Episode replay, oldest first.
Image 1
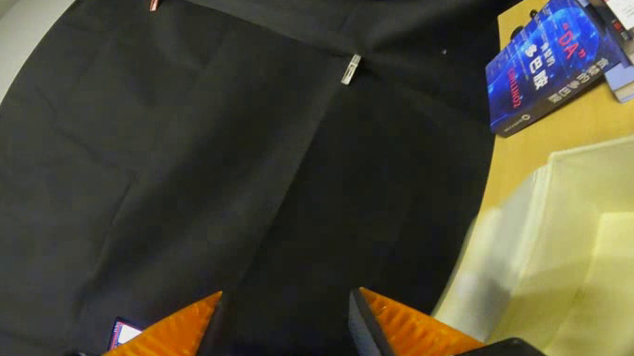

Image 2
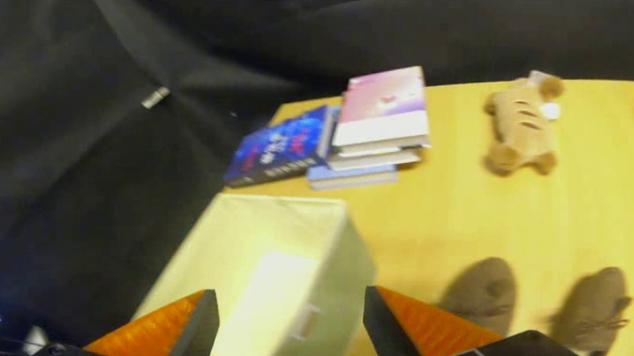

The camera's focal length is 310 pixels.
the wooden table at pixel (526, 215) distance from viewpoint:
365mm
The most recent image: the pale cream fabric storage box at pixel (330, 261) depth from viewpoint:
277mm
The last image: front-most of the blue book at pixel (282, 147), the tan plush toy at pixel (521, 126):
the tan plush toy
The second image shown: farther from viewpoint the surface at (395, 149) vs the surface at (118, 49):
the surface at (118, 49)
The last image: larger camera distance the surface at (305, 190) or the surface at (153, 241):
the surface at (153, 241)
